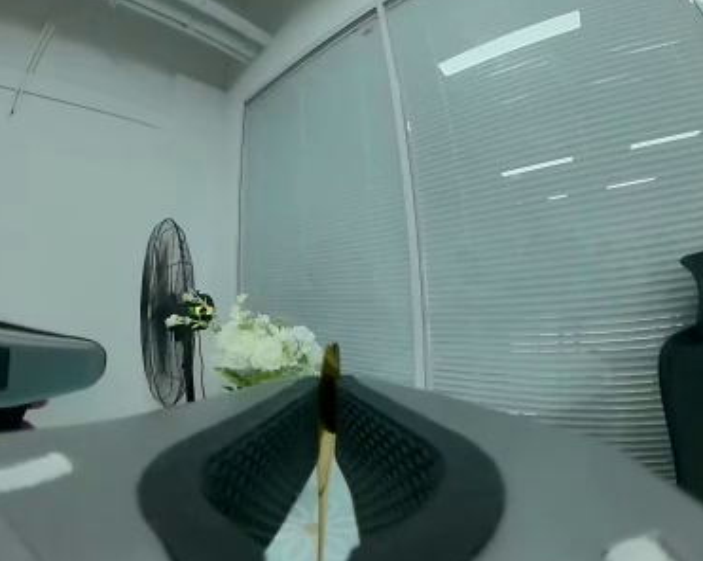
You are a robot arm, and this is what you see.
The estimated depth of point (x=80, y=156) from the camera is 105.9cm.
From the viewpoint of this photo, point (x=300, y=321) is 128.0cm away.
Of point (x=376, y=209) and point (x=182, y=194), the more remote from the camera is point (x=182, y=194).
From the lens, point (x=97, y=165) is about 113.9cm away.
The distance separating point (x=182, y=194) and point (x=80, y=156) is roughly 64.4cm.
